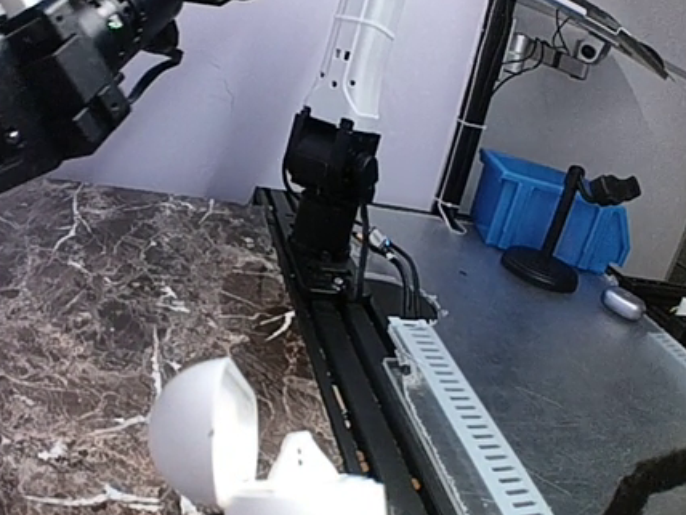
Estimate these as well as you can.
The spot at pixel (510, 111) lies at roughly 38.5 inches from the camera.
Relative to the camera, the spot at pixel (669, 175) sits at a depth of 47.1 inches.
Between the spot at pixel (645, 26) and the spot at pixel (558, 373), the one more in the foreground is the spot at pixel (558, 373).
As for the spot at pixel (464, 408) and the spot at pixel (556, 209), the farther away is the spot at pixel (556, 209).
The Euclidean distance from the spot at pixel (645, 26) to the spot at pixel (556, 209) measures 25.9 inches.
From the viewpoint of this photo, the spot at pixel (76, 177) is 27.2 inches away.
